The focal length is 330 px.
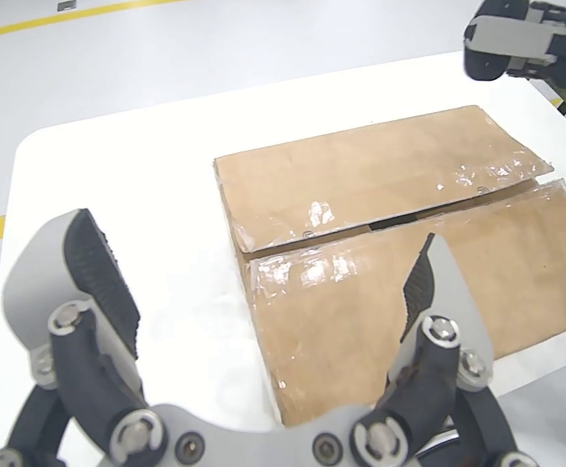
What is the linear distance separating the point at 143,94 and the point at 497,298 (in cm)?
164.8

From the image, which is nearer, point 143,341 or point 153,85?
point 143,341

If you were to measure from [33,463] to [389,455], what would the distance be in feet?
0.238

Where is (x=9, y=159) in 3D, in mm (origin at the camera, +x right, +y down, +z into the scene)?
(-1162, -312, 1245)

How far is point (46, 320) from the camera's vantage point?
0.255ft

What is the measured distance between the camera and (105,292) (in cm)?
9.4

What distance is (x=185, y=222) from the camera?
466mm

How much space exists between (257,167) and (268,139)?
257mm

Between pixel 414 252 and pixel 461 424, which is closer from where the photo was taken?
pixel 461 424

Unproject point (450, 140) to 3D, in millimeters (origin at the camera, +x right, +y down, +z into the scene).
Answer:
(174, -97, 340)

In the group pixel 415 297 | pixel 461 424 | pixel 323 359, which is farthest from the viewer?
pixel 323 359

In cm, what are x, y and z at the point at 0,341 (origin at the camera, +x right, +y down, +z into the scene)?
(-35.0, 13.5, 36.6)

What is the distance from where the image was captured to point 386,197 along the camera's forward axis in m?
0.300

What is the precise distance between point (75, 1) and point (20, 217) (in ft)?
7.413

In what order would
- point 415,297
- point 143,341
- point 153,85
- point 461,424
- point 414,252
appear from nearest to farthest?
point 461,424 < point 415,297 < point 414,252 < point 143,341 < point 153,85

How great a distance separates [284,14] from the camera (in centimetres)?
187.5

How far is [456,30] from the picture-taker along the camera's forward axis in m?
1.879

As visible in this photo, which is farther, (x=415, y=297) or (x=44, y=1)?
(x=44, y=1)

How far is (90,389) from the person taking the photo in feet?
0.211

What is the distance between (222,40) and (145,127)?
146.7cm

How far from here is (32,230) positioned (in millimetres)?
439

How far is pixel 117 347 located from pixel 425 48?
2156mm

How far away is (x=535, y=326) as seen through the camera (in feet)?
0.837
